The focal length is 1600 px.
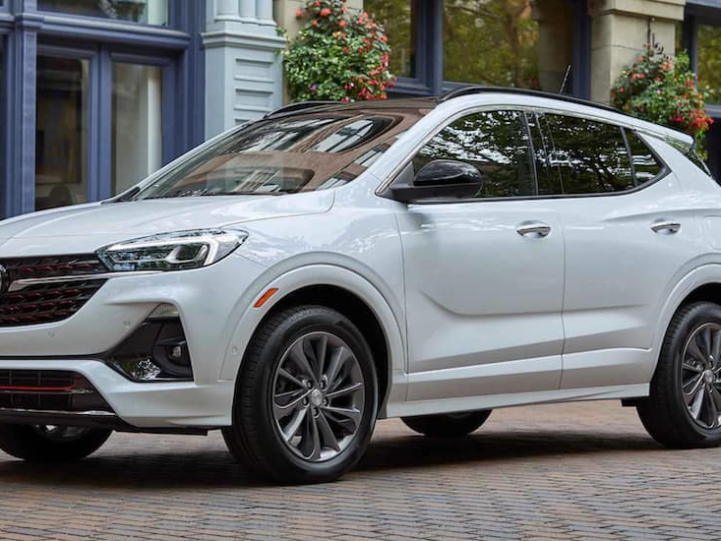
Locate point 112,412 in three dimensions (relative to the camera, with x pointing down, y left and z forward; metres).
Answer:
(0.57, 1.00, 6.42)

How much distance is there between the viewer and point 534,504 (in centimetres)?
644

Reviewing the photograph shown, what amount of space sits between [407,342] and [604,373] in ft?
4.64

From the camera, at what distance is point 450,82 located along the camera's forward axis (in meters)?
19.1

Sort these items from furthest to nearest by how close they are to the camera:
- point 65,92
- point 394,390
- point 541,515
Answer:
1. point 65,92
2. point 394,390
3. point 541,515

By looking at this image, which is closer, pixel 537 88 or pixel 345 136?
pixel 345 136

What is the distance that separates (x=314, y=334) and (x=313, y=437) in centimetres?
44

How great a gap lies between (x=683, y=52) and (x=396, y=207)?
46.5 feet

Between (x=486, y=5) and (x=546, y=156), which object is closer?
(x=546, y=156)

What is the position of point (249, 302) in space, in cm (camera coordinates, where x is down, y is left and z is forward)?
(13, 46, 656)

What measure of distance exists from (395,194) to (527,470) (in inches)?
59.4

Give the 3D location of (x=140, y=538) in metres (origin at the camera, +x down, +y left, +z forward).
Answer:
(0.92, 0.75, 5.46)

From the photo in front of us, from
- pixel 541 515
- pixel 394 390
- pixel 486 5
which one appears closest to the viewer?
pixel 541 515

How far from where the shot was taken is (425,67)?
18.8 meters

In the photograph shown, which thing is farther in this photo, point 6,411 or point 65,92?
point 65,92

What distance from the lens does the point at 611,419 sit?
35.8ft

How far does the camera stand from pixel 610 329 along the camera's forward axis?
817cm

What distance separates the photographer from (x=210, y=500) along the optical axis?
6.45 m

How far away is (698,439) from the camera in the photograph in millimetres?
8660

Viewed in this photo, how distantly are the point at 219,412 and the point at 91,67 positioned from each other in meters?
10.4

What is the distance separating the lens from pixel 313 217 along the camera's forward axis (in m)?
6.92

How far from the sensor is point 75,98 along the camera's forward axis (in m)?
16.2

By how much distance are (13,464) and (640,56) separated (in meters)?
14.4
